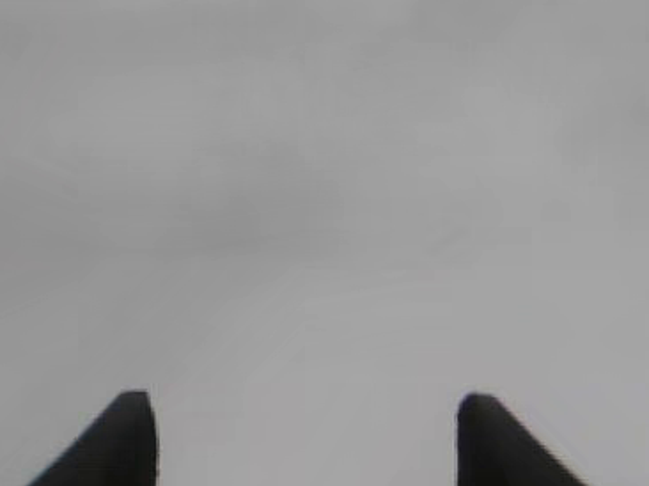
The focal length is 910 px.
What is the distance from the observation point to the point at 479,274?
0.374 m

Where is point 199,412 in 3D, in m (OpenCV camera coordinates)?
(-0.048, 0.065, 0.351)

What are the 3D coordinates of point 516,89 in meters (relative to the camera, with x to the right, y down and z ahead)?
(0.085, -0.068, 0.404)

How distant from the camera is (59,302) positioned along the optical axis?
1.199 feet

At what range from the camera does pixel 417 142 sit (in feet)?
1.295

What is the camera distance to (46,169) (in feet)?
1.265

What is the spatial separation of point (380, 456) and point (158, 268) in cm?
11.6

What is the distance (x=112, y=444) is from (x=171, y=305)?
0.266m

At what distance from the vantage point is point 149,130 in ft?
1.290

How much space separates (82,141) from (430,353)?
17.3 centimetres

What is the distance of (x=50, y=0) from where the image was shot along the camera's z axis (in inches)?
16.28

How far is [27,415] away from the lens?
35.0 centimetres

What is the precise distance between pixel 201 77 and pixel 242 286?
3.93 inches

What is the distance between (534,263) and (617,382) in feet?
0.185

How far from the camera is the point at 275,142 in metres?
0.393

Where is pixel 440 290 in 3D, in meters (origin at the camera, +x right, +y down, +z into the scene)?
(0.047, 0.019, 0.371)

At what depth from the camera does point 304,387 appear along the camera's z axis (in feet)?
1.166

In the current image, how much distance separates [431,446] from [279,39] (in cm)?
19.0
